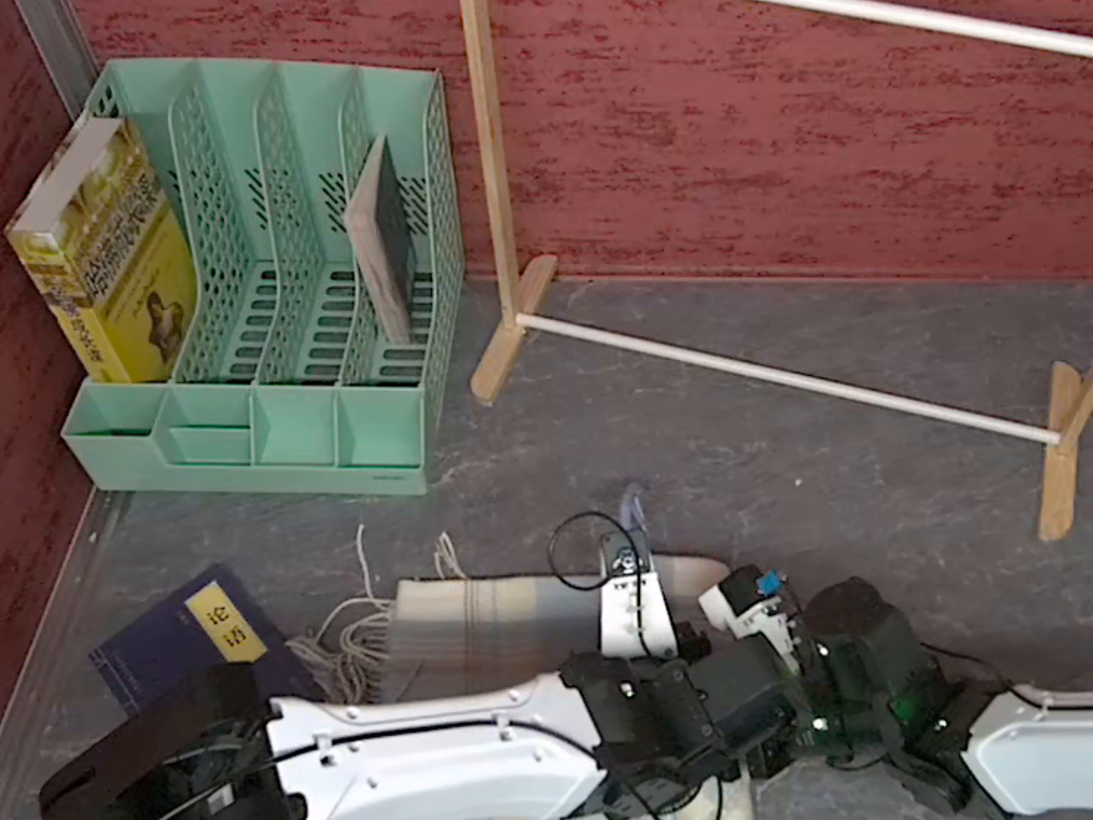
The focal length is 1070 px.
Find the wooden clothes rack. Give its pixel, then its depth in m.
(524, 280), 1.225 m
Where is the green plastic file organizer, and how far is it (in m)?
(282, 395), 1.021 m
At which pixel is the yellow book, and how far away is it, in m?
(99, 236), 0.957 m
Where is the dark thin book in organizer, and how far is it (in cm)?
(376, 223), 102.8 cm
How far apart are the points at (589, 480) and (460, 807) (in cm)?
55.5
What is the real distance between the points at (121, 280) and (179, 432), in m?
0.152
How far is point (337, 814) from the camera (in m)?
0.457
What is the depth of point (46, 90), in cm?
102.1
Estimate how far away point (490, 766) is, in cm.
52.1
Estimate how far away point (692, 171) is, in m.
1.152
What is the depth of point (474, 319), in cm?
119.8
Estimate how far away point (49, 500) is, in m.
1.022
